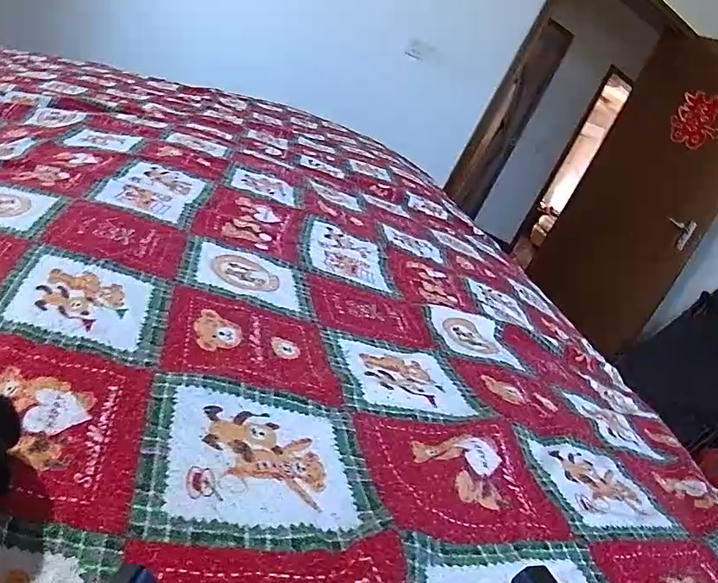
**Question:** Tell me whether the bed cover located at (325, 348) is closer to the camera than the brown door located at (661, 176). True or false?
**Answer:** True

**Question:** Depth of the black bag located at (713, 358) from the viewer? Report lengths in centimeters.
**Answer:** Depth: 173.3 cm.

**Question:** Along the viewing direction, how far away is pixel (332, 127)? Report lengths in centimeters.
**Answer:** The camera is 146.9 cm from pixel (332, 127).

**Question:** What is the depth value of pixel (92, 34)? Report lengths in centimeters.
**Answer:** 195.2 cm from the camera.

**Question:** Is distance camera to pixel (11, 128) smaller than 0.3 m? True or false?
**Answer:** False

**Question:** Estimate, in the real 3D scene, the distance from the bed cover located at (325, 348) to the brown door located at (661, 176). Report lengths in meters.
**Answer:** Close to 2.588 m.

